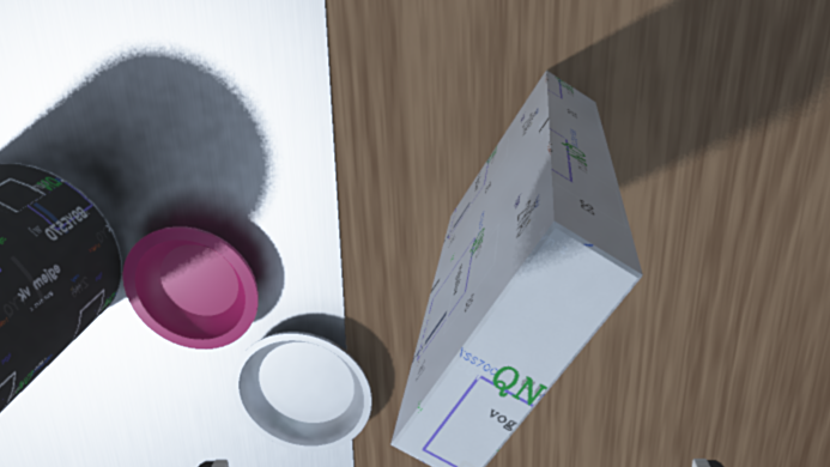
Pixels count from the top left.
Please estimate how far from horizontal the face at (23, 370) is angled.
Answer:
90°
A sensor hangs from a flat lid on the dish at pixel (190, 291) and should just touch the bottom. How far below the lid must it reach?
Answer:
0.4 inches
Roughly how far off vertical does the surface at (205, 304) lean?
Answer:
90°
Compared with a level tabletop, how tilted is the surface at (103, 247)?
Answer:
90°
